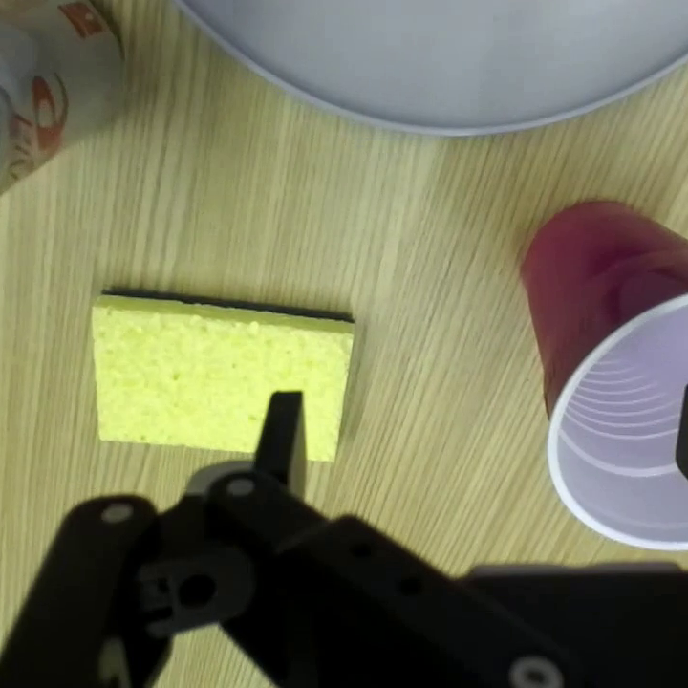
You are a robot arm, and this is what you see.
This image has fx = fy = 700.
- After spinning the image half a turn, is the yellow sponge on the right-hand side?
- yes
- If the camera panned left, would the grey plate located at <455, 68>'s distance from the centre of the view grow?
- yes
